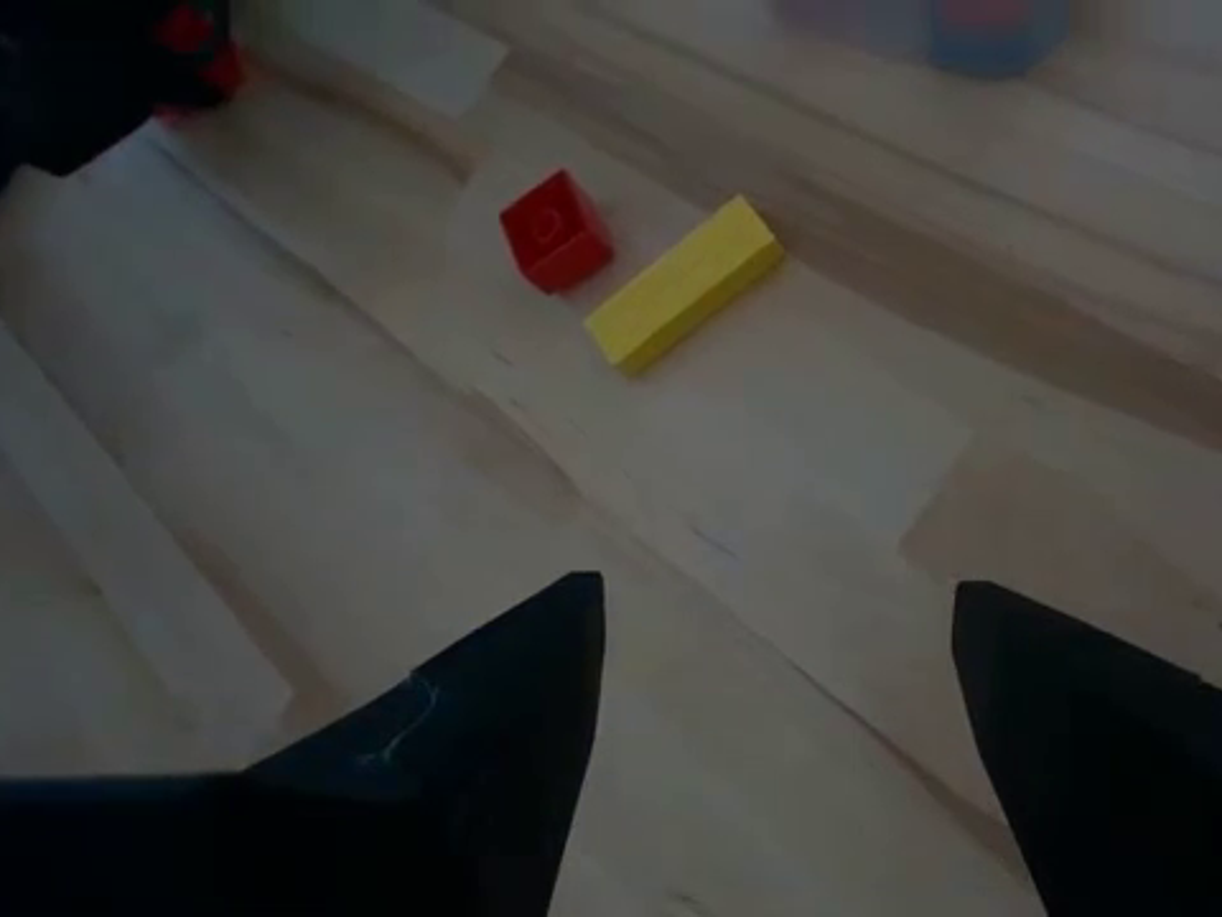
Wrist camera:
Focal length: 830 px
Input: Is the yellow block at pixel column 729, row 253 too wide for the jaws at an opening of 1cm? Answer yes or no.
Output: Yes
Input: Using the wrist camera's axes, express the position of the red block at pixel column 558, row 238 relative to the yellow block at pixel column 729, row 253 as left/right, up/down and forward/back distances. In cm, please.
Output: Left: 6.3cm, up: 1.1cm, forward: 2.2cm
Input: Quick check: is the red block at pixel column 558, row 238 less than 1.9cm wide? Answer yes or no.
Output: No
